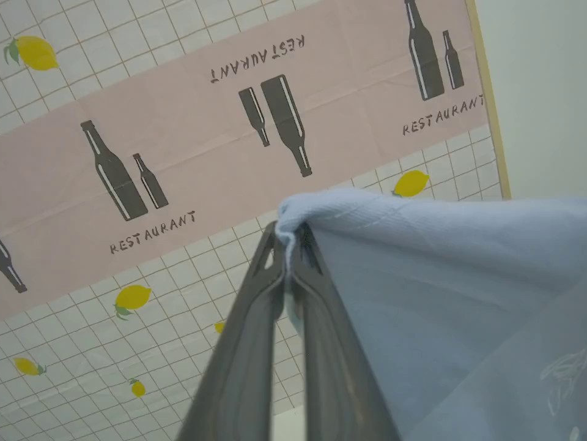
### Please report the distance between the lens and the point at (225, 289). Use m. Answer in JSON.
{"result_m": 0.590}

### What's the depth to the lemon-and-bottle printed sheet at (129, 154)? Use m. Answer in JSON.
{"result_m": 0.487}

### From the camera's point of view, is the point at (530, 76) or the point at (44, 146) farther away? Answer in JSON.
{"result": "point at (530, 76)"}

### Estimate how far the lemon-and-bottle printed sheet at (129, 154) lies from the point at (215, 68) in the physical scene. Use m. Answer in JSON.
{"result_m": 0.206}

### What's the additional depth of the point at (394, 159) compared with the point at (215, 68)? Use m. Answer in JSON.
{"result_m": 0.099}

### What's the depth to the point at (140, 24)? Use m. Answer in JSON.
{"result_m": 0.435}

